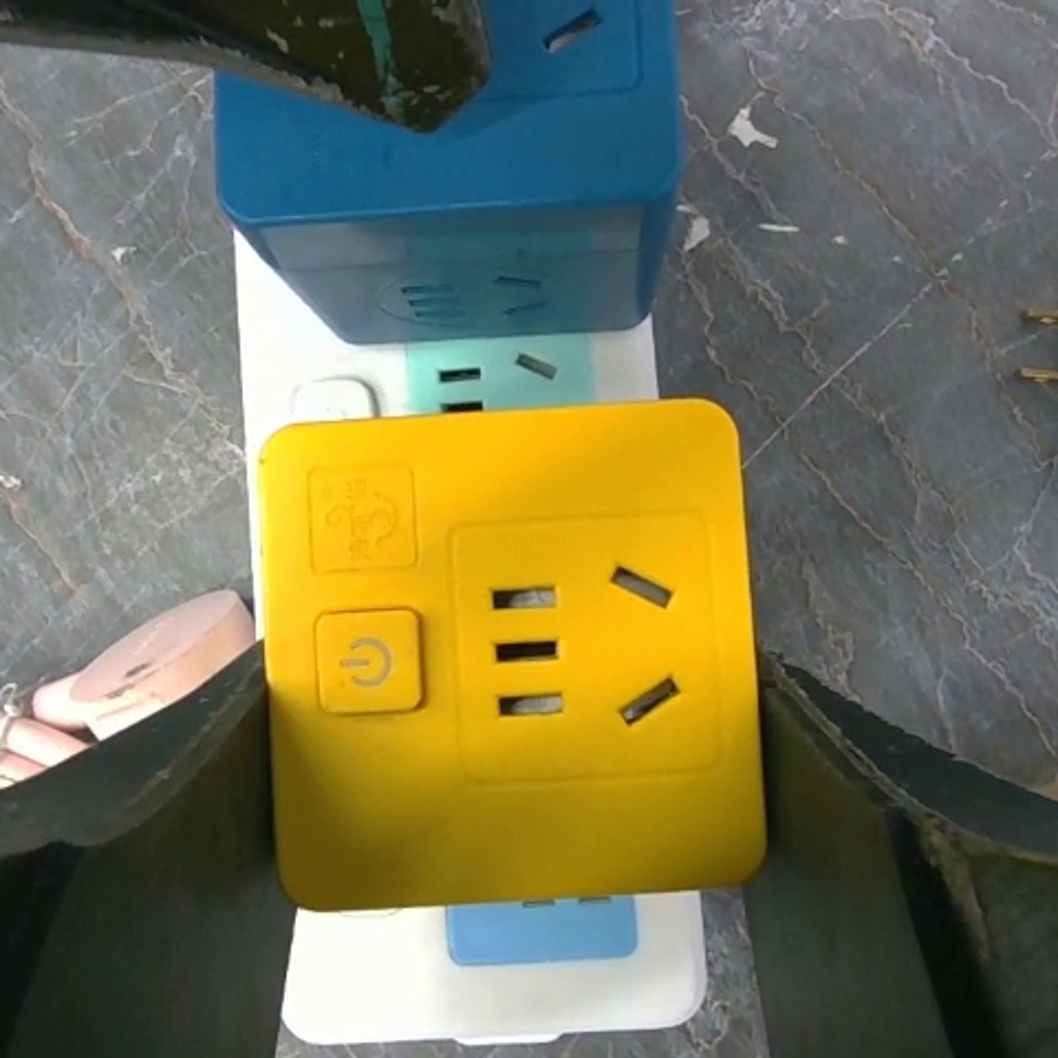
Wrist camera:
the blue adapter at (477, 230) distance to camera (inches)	4.9
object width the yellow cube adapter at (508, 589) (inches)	2.3
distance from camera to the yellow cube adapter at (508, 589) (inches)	4.5
